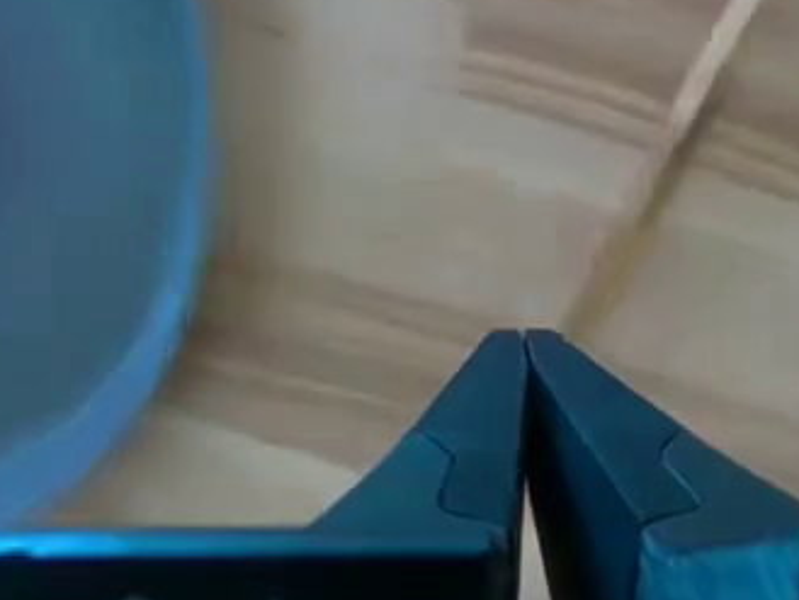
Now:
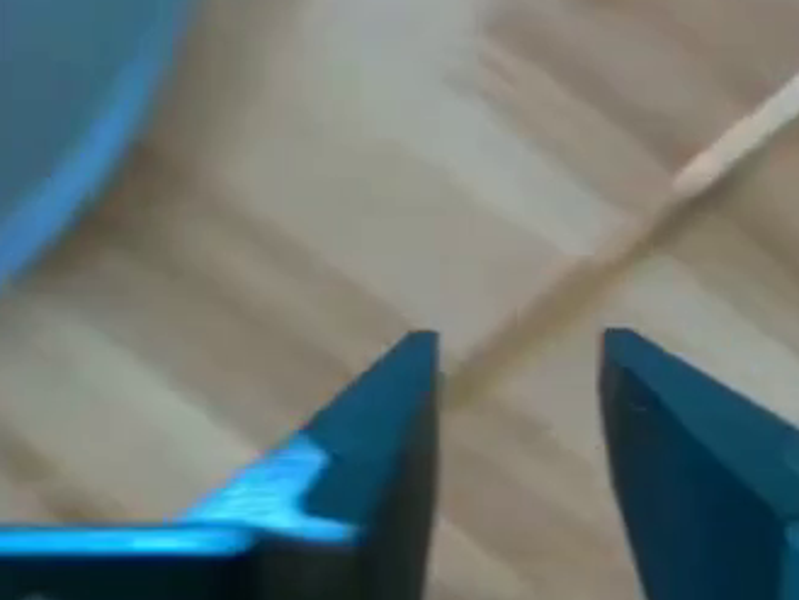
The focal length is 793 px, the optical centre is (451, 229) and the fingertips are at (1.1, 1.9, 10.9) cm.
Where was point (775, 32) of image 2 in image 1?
out of view
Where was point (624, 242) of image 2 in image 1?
[648, 182]
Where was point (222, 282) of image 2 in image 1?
[326, 348]
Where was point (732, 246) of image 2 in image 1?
[746, 143]
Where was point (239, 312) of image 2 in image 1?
[348, 368]
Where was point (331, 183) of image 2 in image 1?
[389, 225]
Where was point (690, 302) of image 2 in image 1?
[737, 204]
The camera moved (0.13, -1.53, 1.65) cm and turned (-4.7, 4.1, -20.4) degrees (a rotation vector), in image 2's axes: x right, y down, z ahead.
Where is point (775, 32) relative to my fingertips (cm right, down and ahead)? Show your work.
Match in image 1: out of view, so can't triangulate
Depth by eye ≈ 15.9 cm
Right of the camera = (x - centre x) * depth / focal length = (775 - 451) * 15.9 / 793 = 6.5 cm
Down from the camera = (y - centre y) * depth / focal length = (32 - 229) * 15.9 / 793 = -3.9 cm
Offset = (right, down, depth) - fingertips = (6.5, -3.9, 15.9) - (1.1, 1.9, 10.9) = (5.4, -5.8, 5.0) cm
If I closed now, would that point be between the fingertips? no
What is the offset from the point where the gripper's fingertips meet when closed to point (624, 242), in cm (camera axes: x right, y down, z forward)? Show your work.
Match in image 1: (648, 182)
Lens distortion: small
Without the rotation = (648, 182) rotated by (4.7, -4.1, 20.4) degrees = (606, 180)
Shift in y = 180 - 242 = -62 px
Pixels from centre = 180 - 229 = -49 px
Depth = (focal length * move down - pixels from centre * move ahead) / shift = (793 * (-1.53) - (-49) * 1.65) / (-62) = (-1213.29 - (-80.85)) / (-62) = -1132.44 / (-62) = 18.3 cm
Right of the camera = (x - centre x) * depth / focal length = (624 - 451) * 18.3 / 793 = 4.0 cm
Down from the camera = (y - centre y) * depth / focal length = (242 - 229) * 18.3 / 793 = 0.3 cm
Offset = (right, down, depth) - fingertips = (4.0, 0.3, 18.3) - (1.1, 1.9, 10.9) = (2.9, -1.6, 7.4) cm
If I closed now, would that point be between the fingertips? no
